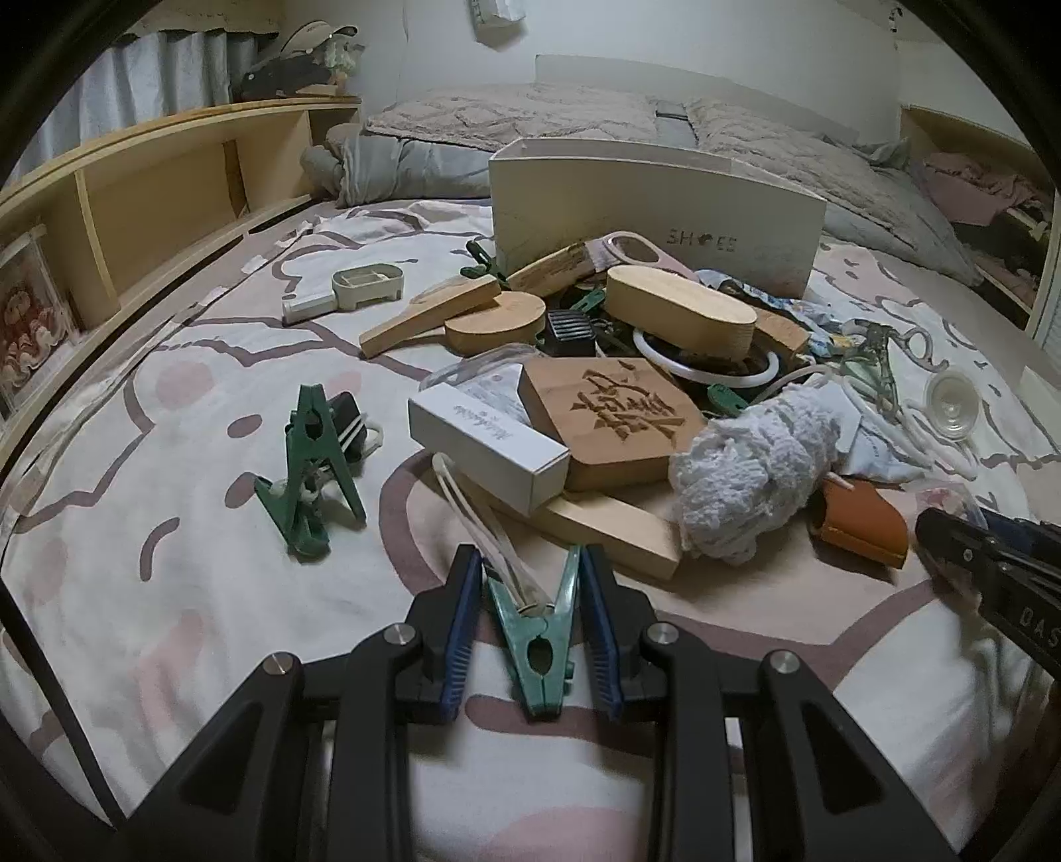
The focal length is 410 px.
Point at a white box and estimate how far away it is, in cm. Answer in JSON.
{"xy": [521, 465], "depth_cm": 12.4}
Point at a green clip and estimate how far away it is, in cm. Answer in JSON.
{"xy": [539, 642], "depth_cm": 10.3}
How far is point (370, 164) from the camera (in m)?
0.650
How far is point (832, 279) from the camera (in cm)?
39.9
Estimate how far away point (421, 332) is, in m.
0.245
